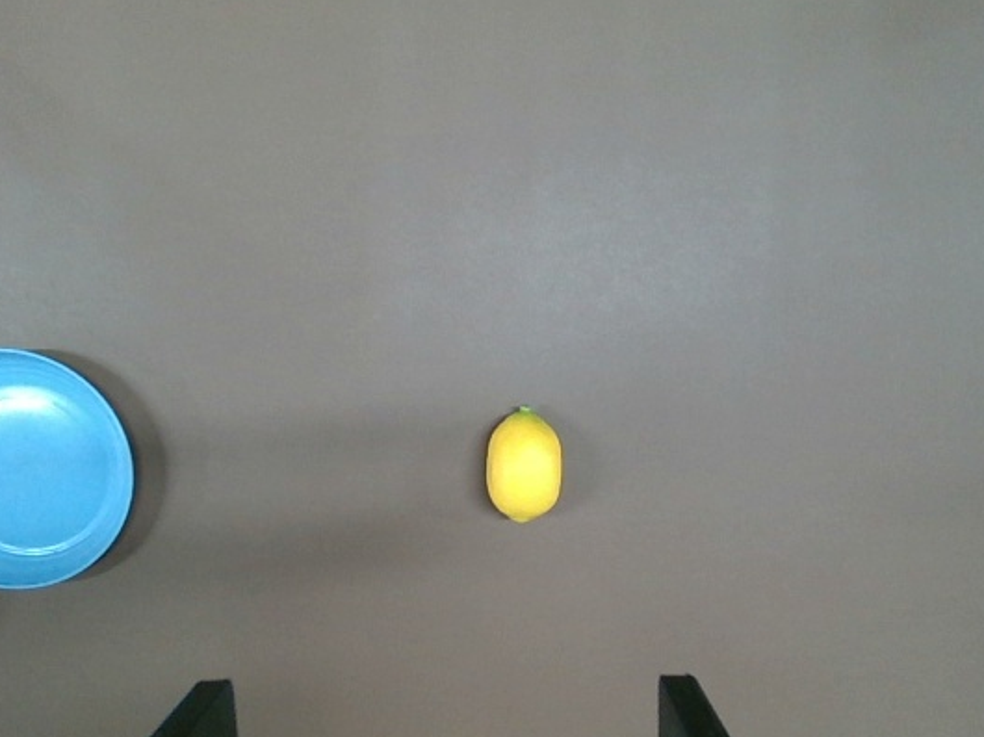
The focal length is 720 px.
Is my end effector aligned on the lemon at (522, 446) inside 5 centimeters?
Yes
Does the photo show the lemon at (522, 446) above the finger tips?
Yes
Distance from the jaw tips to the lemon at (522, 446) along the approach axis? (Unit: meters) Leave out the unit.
0.389
